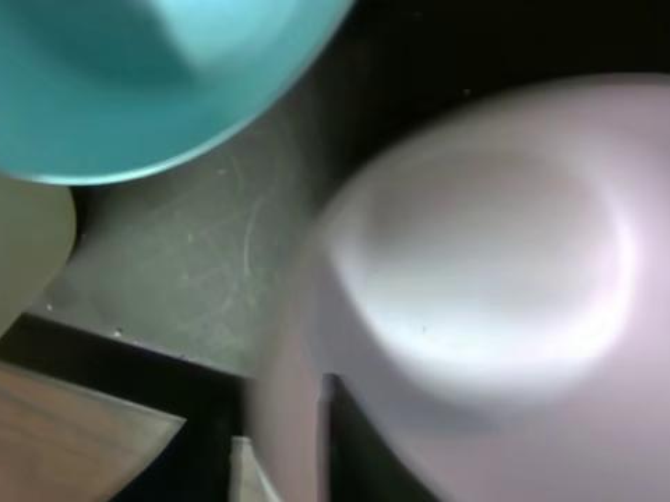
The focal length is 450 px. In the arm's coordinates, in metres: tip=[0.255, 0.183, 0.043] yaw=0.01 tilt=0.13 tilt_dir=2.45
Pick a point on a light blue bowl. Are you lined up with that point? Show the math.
Light blue bowl: at (74, 91)
Going straight down, the gripper lands at: (290, 305)
Gap right in the picture ≈ -0.055 m
Gap up in the picture ≈ 0.064 m
Picture right, in the arm's axes = (cos(yaw), sin(yaw)) = (cos(0.01), sin(0.01)) = (1.000, 0.010)
Picture up, in the arm's axes = (-sin(yaw), cos(yaw)) = (-0.010, 1.000)
Move = gap right * picture right + gap up * picture up = -0.055 * (1.000, 0.010) + 0.064 * (-0.010, 1.000) = (-0.056, 0.063) m
New position = tip + move = (0.255, 0.183) + (-0.056, 0.063) = (0.199, 0.246) m
Distance to move = sqrt((-0.056)^2 + 0.063^2) = 0.084 m
Lined up (within 0.02 m)? 0.084 >= 0.02, so no
